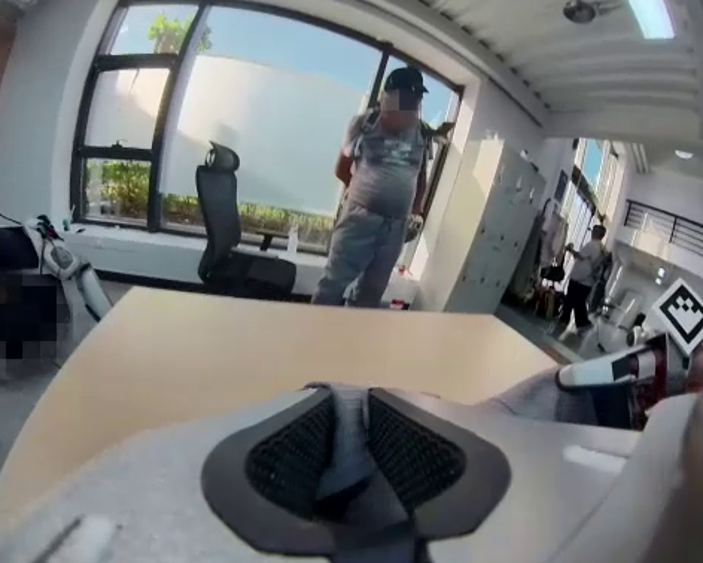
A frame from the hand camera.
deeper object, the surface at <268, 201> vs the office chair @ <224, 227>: The surface at <268, 201>
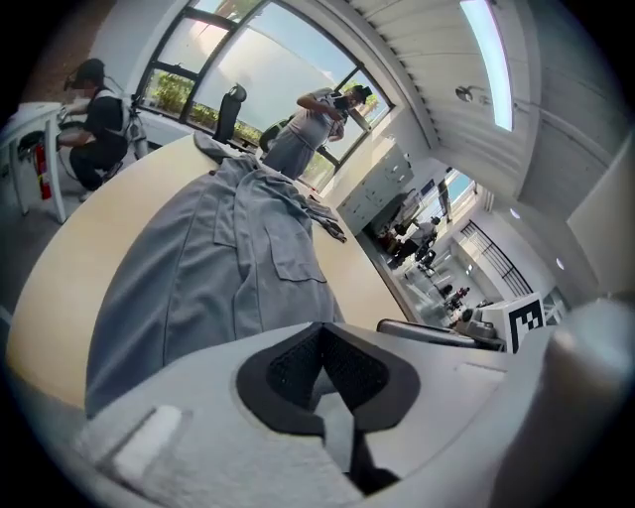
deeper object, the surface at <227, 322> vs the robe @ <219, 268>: The robe @ <219, 268>
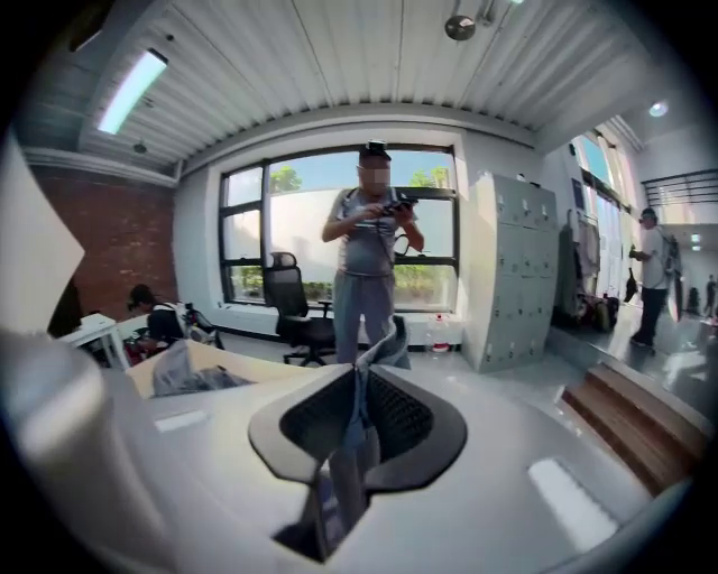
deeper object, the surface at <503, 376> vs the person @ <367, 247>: The surface at <503, 376>
